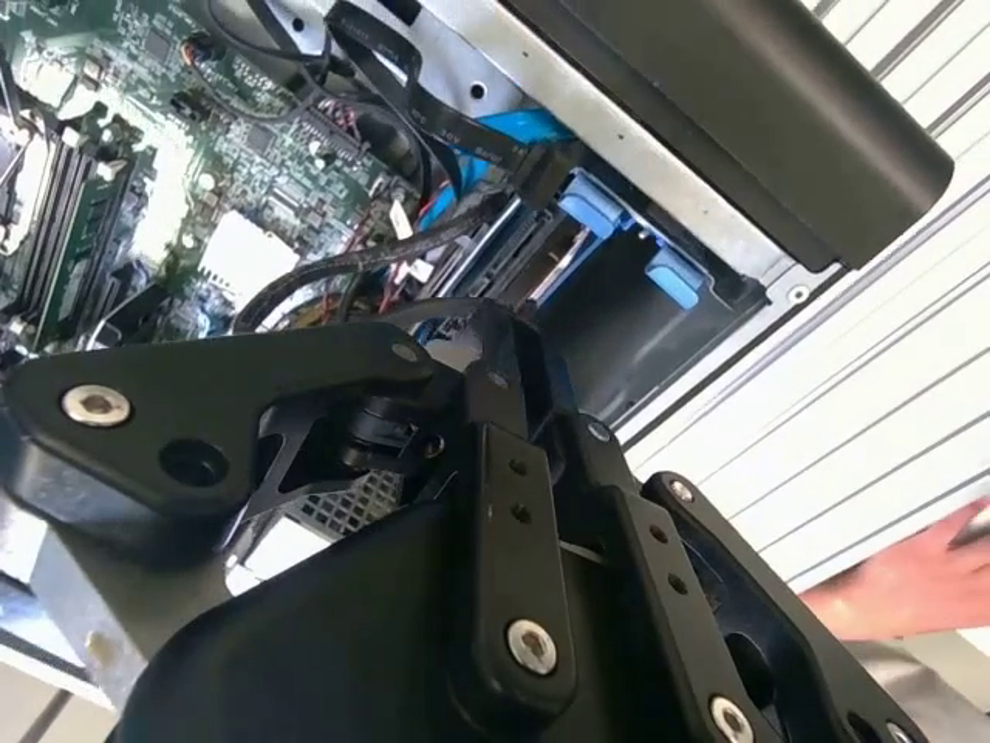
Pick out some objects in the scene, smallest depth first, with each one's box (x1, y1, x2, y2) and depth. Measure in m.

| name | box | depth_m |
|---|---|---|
| blue plastic latch | [558, 172, 626, 240] | 0.161 |
| blue plastic latch | [647, 246, 705, 310] | 0.167 |
| black cable | [326, 0, 531, 170] | 0.168 |
| black cable | [300, 65, 387, 111] | 0.284 |
| black cable | [334, 272, 367, 324] | 0.284 |
| black cable | [187, 54, 319, 124] | 0.295 |
| black cable | [343, 93, 433, 209] | 0.301 |
| green motherboard | [0, 0, 418, 265] | 0.311 |

